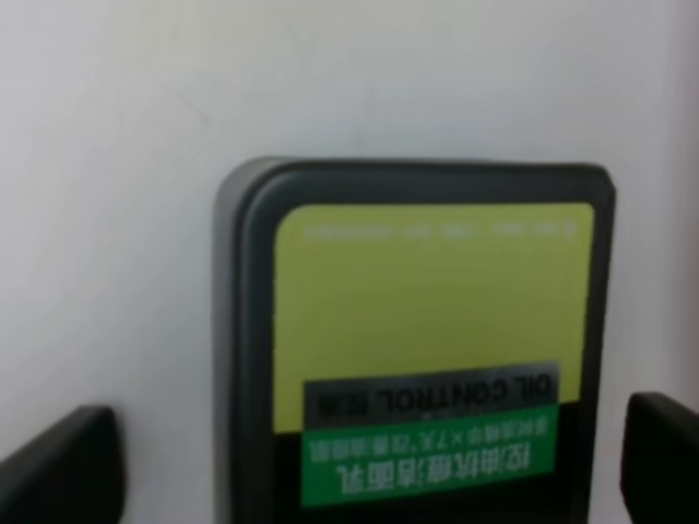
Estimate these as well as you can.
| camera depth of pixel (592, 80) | 6.0 in. |
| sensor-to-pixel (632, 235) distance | 6.4 in. |
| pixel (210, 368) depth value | 5.3 in. |
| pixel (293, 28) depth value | 5.0 in. |
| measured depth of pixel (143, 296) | 5.1 in. |
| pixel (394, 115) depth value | 5.4 in. |
